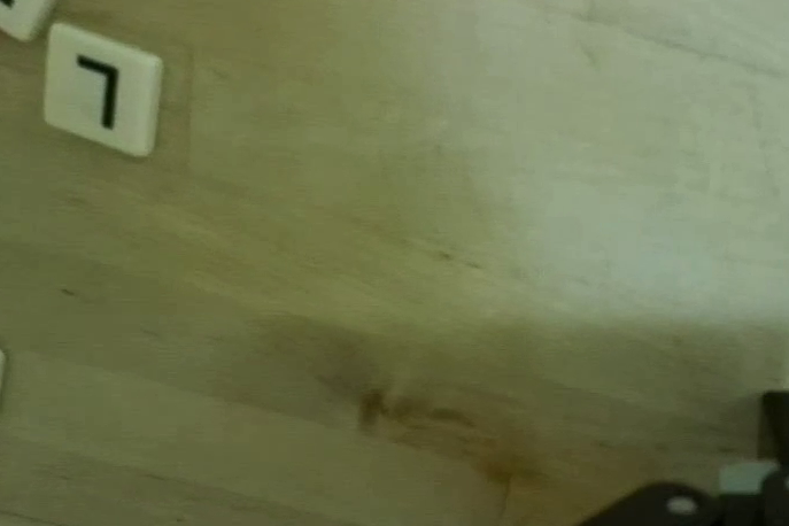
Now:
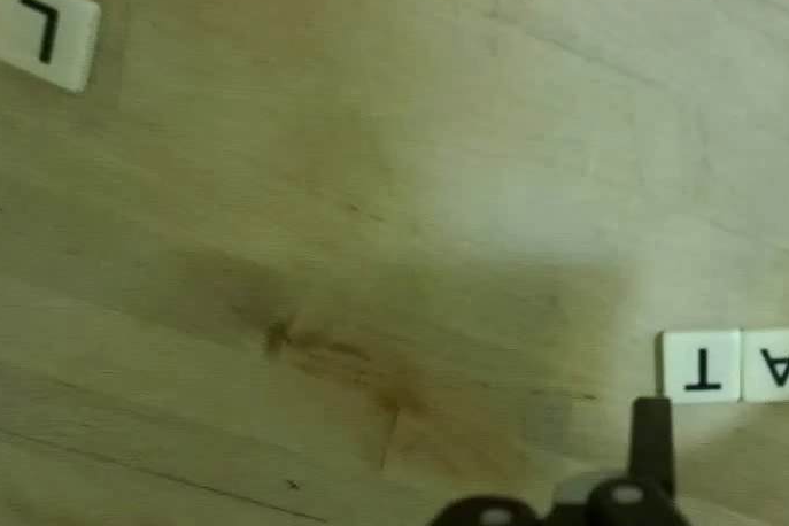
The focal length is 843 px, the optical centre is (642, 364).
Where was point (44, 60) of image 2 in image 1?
[107, 125]
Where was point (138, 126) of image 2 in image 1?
[209, 188]
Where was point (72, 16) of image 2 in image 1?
[133, 74]
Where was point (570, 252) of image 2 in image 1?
[694, 283]
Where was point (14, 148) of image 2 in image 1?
[84, 226]
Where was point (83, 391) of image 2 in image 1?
[172, 483]
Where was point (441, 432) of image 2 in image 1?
[559, 502]
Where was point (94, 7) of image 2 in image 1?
[155, 61]
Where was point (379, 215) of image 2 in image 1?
[475, 261]
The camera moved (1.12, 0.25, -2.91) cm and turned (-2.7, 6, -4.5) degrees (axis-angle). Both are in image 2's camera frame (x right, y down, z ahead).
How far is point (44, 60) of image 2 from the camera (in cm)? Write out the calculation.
Same point in image 1: (107, 125)
Lens distortion: small
With the camera's turn undone = (107, 125) rotated by (2.7, -6, 4.5) degrees = (-12, 12)
Shift in x = -12 - 44 = -56 px
Pixels from centre = -12 - 642 = -654 px
Depth = (focal length * move right - pixels from centre * move ahead) / shift = (843 * 1.12 - (-654) * (-2.91)) / (-56) = (944.16 - 1903.14) / (-56) = -958.98 / (-56) = 17.1 cm
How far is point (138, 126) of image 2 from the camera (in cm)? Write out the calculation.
Same point in image 1: (209, 188)
Lens distortion: small
With the camera's turn undone = (209, 188) rotated by (2.7, -6, 4.5) degrees = (103, 94)
Shift in x = 103 - 138 = -35 px
Pixels from centre = 103 - 642 = -539 px
Depth = (focal length * move right - pixels from centre * move ahead) / shift = (843 * 1.12 - (-539) * (-2.91)) / (-35) = (944.16 - 1568.49) / (-35) = -624.33 / (-35) = 17.8 cm
